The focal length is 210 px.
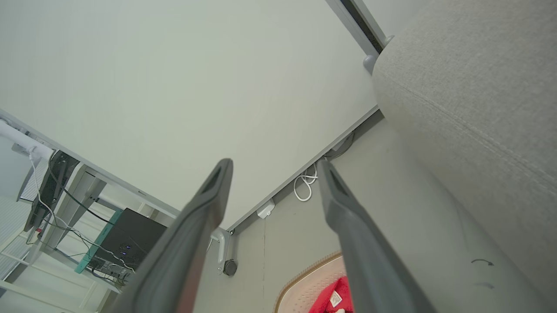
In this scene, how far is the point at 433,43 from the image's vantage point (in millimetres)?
287

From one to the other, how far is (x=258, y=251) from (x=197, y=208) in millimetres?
907

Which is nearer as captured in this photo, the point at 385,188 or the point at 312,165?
the point at 385,188

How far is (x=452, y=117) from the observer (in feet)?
0.745

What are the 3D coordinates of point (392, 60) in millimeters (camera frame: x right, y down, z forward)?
(202, -165, 364)

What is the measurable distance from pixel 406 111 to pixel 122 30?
29.10 inches

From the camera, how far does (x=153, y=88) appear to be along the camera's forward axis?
2.201 feet

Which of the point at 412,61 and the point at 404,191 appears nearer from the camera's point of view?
the point at 412,61

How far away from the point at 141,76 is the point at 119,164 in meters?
0.377

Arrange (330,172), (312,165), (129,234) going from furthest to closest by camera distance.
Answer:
(129,234) > (312,165) > (330,172)

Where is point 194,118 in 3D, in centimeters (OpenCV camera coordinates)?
(-28.3, -12.7, 73.5)

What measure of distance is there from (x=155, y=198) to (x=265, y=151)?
52.7cm

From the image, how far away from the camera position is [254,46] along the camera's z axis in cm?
63.0

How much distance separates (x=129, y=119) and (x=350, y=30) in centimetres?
77.4

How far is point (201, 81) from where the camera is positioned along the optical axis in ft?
2.202

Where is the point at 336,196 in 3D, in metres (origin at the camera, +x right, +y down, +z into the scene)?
(0.023, 0.016, 0.081)

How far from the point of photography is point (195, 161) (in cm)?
82.8

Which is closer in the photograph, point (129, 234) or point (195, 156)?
point (195, 156)

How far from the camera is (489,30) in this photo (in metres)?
0.219

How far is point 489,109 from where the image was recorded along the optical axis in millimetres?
190

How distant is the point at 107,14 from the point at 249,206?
0.827 meters

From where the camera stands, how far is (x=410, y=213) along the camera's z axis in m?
0.532

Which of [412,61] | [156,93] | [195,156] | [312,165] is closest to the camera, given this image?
[412,61]
